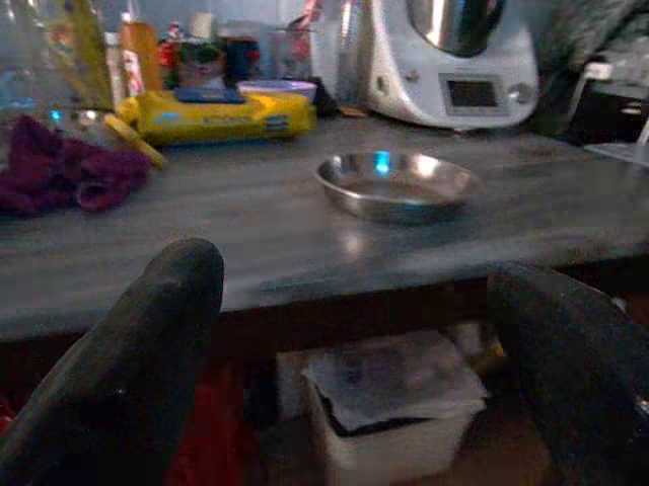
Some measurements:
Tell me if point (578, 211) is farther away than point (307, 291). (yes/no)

Yes

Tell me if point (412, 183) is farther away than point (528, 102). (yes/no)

No

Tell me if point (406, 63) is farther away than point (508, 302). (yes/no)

Yes

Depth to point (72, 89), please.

Around 70 centimetres

